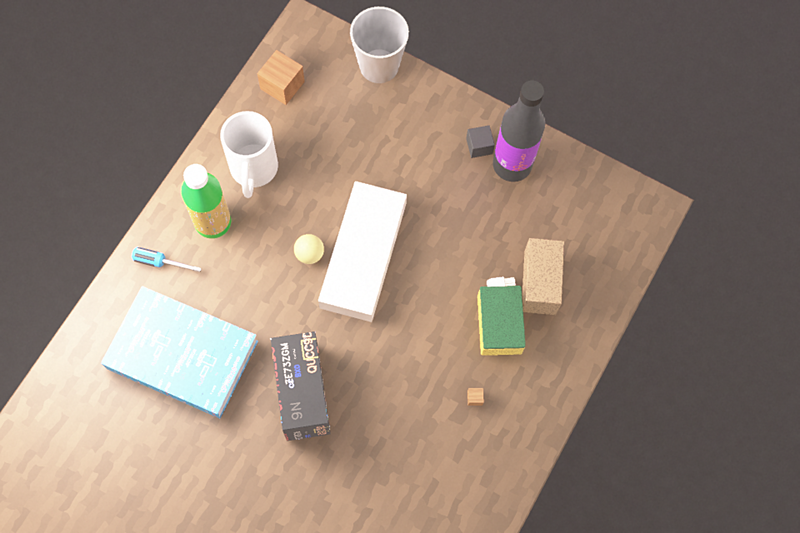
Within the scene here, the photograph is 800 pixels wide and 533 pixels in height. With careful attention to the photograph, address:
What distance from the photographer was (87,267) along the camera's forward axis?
2.533m

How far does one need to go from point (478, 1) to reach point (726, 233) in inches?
32.44

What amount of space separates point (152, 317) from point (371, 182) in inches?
14.83

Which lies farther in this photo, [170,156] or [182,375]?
[170,156]

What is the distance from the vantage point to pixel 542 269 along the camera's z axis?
1.586m

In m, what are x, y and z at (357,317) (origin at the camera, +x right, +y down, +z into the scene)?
(-0.060, 0.073, 1.610)

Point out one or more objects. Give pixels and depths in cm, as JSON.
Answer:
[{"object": "box", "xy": [542, 276], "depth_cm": 158.3}, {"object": "bottle", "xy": [205, 202], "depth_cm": 153.4}]

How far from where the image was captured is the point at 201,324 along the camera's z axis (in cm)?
157.4

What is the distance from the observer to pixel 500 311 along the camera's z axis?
1580mm

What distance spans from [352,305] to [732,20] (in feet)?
5.337

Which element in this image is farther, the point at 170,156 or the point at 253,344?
the point at 170,156

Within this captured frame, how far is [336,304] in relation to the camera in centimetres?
158.2

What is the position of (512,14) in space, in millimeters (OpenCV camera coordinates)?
(275, -619, 2770)

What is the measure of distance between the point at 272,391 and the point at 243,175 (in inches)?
12.03

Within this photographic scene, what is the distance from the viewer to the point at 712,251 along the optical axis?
257.4 centimetres

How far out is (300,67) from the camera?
5.549 feet

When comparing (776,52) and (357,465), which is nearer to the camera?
(357,465)

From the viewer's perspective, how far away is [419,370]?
1591 millimetres
